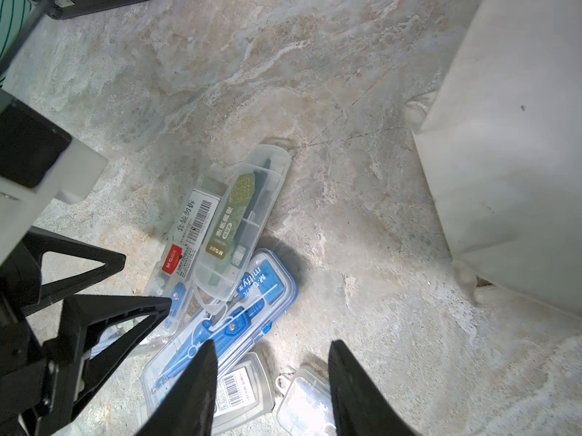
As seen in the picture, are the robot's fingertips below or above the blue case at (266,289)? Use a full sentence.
The robot's fingertips appear below the blue case at (266,289) in the picture.
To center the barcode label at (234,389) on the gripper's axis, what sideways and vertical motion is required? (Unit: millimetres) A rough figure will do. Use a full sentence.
The end effector points straight at the barcode label at (234,389) after shifting 27 millimeters left and 118 millimeters down.
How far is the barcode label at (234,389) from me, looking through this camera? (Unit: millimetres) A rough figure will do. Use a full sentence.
In camera coordinates, the barcode label at (234,389) has a depth of 197 millimeters.
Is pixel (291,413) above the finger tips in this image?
No.
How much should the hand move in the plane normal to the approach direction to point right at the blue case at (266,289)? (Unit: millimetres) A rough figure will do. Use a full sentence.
To line the gripper up with the blue case at (266,289) in its own frame, it should move 2 millimeters left and 49 millimeters down.
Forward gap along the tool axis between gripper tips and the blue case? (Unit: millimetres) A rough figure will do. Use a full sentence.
Counting only the direction the gripper points, the blue case is ahead of the jaw tips by 87 millimeters.
